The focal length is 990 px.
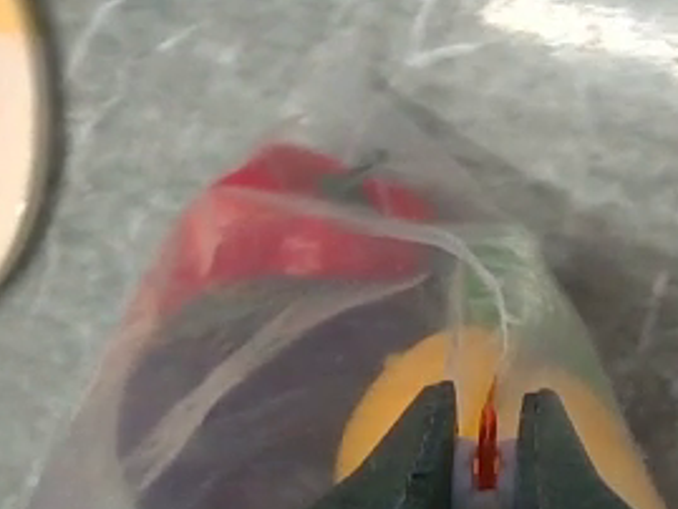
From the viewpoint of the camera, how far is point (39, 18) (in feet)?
1.514

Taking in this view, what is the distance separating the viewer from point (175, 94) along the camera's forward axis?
419 millimetres

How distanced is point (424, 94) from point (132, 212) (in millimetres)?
150

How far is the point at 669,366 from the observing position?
0.998 feet

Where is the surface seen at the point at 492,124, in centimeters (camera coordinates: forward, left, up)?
(33.5, -5.2, 4.4)

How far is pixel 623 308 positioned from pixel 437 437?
0.206 metres

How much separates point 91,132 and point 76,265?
0.059 m

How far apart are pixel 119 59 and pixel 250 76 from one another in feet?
0.229

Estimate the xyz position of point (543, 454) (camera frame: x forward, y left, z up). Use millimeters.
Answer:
(110, -23, -23)

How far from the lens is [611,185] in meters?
0.312

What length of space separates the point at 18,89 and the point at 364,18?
0.572 ft

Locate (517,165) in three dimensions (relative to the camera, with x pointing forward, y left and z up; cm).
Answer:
(33.1, -6.0, 3.0)

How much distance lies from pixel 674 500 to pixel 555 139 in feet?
0.409

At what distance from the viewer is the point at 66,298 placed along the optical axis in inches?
18.35

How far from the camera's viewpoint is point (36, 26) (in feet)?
1.501

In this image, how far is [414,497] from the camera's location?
3.95 inches

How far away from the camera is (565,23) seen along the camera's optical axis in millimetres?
317

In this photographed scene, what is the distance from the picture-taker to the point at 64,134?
0.458m
